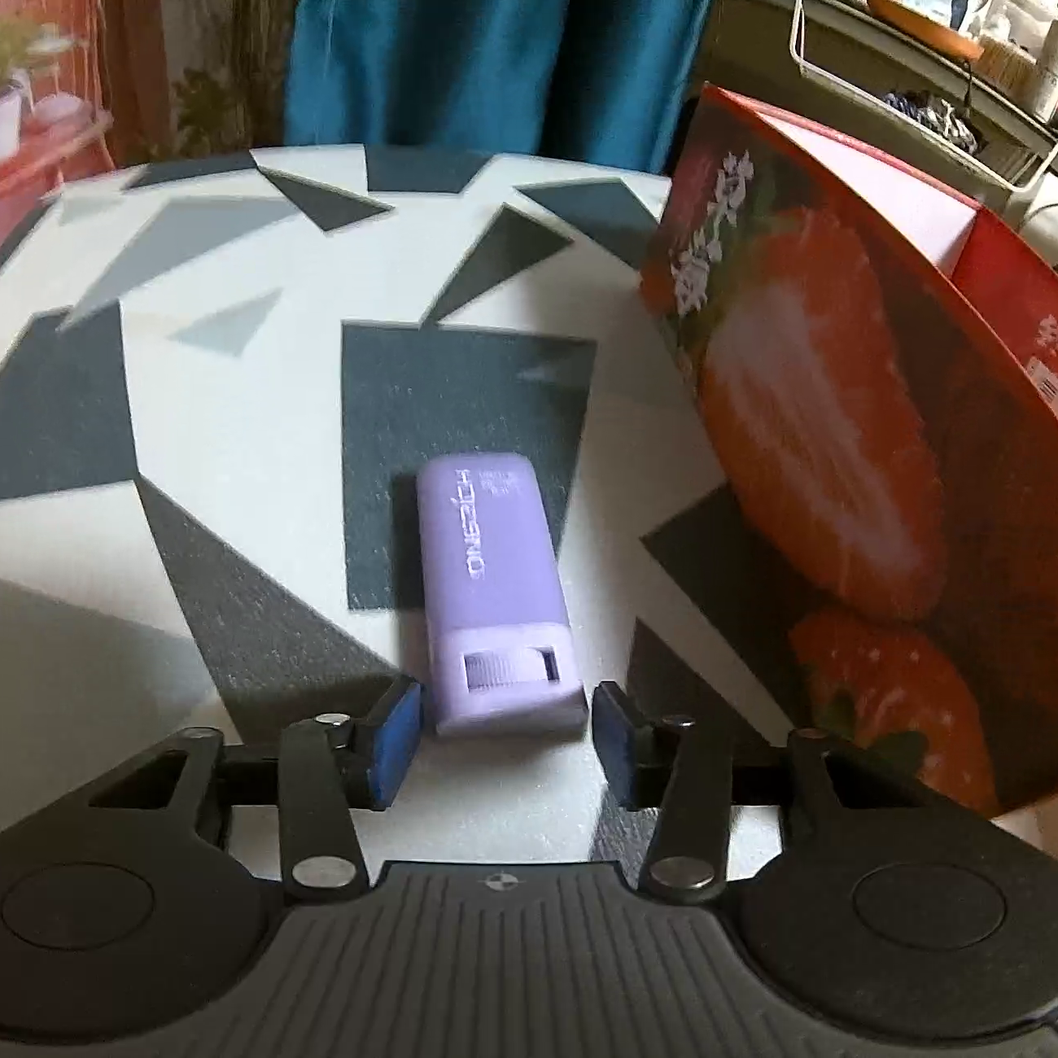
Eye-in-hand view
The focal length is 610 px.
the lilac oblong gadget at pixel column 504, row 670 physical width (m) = 0.03
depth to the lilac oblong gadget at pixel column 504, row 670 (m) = 0.14
